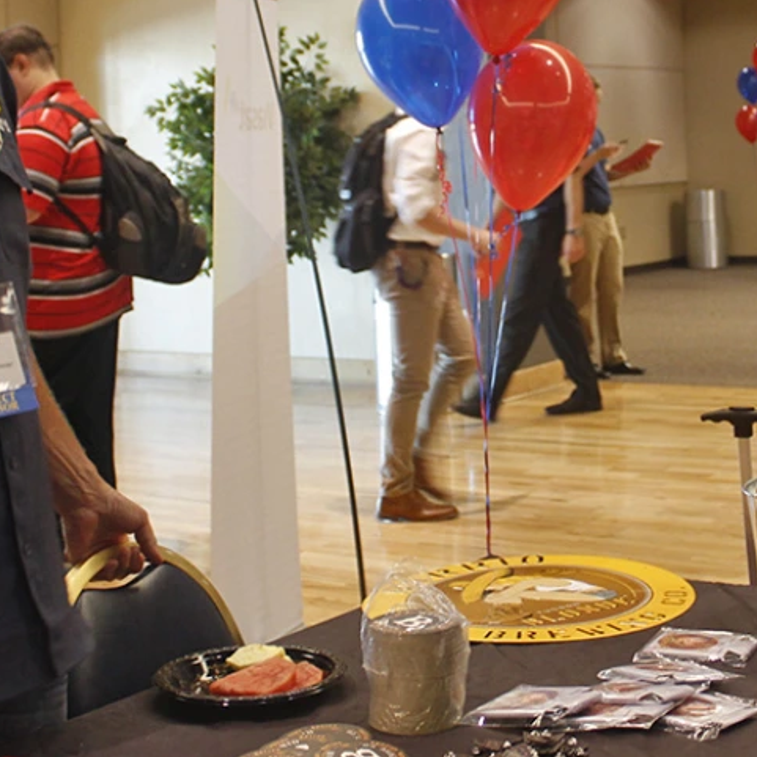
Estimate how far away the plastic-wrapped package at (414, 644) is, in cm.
152.6
